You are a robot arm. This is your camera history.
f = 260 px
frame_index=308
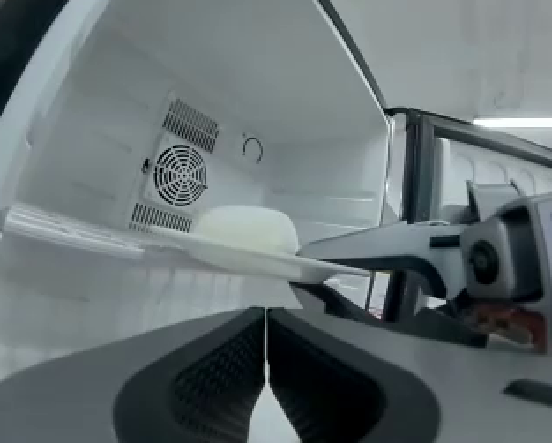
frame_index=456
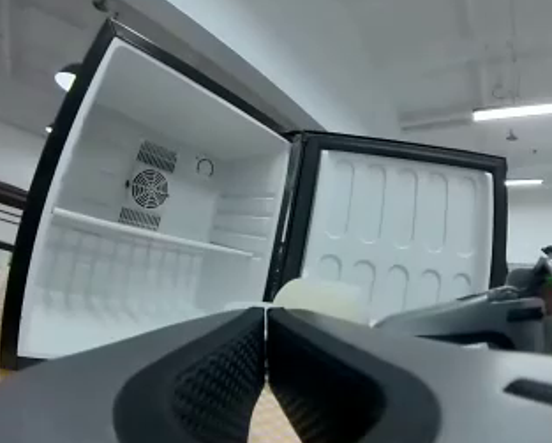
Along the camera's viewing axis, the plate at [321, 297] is 0.165 metres out.
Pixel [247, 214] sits 0.564 metres from the camera.
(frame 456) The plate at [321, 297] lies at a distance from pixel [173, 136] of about 0.515 metres.
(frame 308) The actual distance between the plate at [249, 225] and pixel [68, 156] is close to 0.214 metres.
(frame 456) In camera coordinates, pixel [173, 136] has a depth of 0.546 metres.
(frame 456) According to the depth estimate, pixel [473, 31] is 2.185 metres from the camera.
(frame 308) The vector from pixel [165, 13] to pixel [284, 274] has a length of 0.268 metres.
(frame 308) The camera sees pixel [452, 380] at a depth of 0.060 metres.
